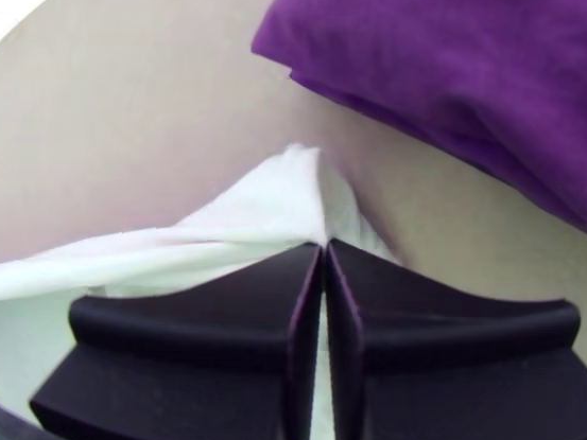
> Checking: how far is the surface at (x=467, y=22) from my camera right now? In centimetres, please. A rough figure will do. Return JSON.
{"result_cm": 8}
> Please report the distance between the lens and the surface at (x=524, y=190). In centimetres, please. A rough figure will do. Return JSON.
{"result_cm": 12}
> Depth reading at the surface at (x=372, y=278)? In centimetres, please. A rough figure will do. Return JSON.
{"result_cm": 7}
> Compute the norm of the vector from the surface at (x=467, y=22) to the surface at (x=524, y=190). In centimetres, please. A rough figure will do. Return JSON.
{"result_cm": 7}
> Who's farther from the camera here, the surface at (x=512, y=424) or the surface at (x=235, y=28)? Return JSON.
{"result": "surface at (x=235, y=28)"}
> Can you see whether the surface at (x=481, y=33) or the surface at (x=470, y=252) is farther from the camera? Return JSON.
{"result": "surface at (x=470, y=252)"}
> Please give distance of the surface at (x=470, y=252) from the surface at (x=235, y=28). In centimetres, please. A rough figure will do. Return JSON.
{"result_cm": 17}
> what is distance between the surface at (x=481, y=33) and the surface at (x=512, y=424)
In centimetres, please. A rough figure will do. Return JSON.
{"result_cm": 10}
